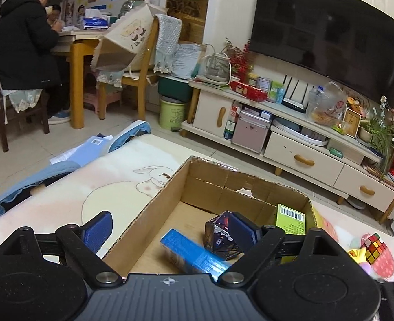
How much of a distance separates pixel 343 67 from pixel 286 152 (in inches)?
28.81

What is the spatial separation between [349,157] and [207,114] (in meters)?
0.98

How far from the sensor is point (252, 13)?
4.123ft

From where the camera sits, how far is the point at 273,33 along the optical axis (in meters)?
1.23

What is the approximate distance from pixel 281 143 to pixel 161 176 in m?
1.01

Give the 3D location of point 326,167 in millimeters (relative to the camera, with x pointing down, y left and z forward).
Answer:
(36, -799, 1178)

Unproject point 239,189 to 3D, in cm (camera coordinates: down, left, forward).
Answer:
(4.5, -6.6, 33.0)

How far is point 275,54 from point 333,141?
2.231 feet

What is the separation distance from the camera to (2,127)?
0.90 m

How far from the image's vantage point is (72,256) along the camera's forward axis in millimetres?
68

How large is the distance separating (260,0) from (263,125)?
34.80 inches

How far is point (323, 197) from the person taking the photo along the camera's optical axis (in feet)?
4.07

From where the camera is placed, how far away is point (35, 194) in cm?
31.1

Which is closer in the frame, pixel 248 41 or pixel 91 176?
pixel 91 176

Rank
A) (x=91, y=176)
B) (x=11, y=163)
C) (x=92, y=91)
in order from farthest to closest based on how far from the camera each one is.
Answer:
(x=92, y=91) → (x=11, y=163) → (x=91, y=176)

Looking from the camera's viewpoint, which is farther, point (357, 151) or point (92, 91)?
point (92, 91)

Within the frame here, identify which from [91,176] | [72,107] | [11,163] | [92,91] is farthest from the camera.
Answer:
[92,91]

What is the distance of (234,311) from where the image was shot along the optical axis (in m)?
0.05

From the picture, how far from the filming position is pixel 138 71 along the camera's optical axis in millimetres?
1416

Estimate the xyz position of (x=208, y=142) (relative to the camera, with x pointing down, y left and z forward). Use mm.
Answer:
(-124, -84, 1547)

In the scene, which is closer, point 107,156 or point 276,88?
point 107,156

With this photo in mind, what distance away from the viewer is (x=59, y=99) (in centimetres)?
133.5

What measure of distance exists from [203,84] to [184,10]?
0.72m
